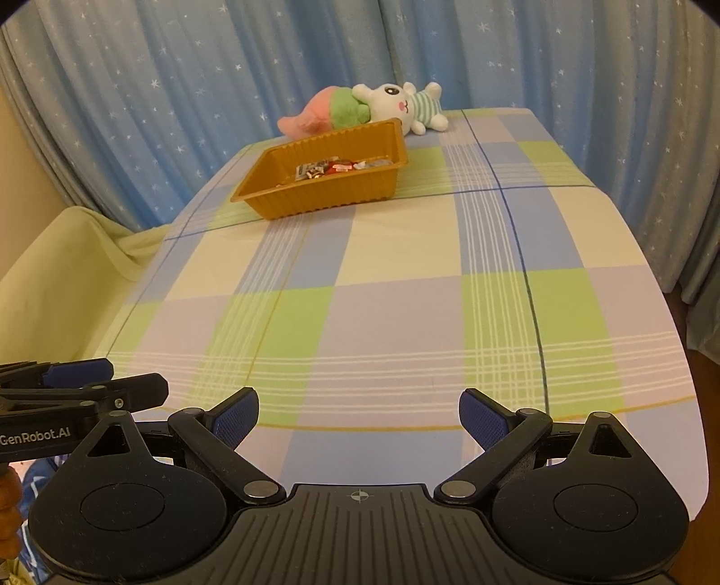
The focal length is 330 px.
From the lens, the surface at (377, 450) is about 26.2 cm away.
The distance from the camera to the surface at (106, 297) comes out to 114.7 cm.
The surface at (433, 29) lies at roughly 62.4 cm from the camera.
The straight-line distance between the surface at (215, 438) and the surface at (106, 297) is 149.9 cm.
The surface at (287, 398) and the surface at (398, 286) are 17.0 cm apart.
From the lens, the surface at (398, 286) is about 37.4 cm away.
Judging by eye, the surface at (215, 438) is 7.5 cm from the camera.
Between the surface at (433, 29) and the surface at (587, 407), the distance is 90.0 cm.
